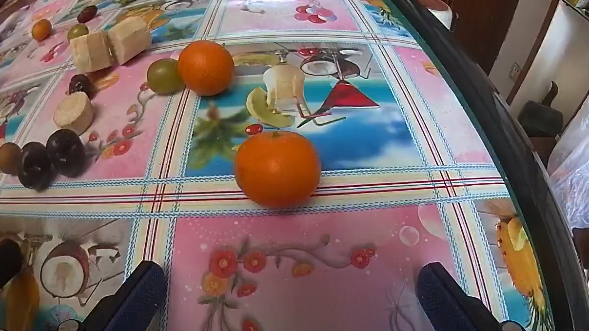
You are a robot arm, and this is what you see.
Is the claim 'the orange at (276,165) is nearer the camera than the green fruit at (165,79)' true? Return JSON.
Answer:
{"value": "yes"}
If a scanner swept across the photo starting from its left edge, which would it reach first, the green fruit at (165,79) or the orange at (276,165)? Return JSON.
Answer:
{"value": "the green fruit"}
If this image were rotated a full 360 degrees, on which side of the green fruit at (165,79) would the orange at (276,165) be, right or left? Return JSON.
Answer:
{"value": "right"}
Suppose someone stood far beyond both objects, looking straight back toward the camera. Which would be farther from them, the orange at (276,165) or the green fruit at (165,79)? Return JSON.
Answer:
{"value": "the orange"}
